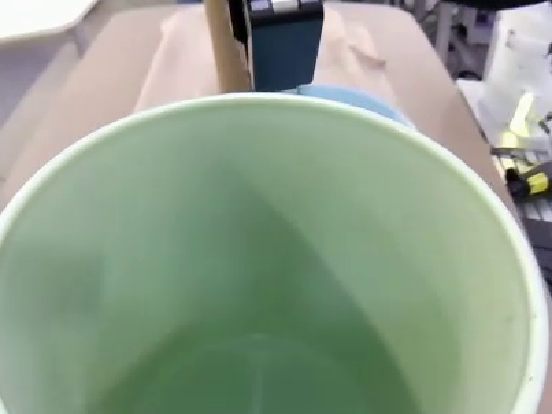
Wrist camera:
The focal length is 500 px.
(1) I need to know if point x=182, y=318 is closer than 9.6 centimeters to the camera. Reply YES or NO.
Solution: NO.
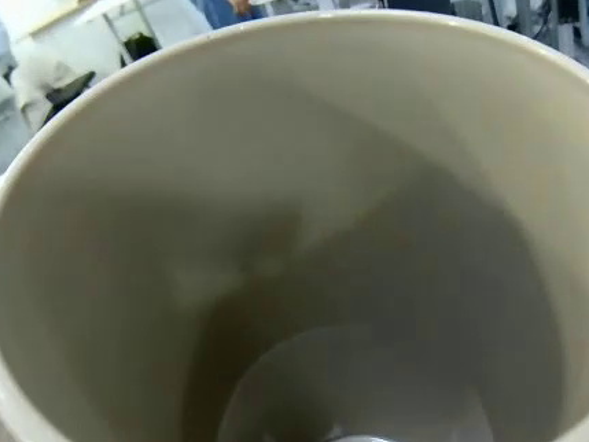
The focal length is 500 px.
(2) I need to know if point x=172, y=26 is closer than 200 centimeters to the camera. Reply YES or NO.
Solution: NO.
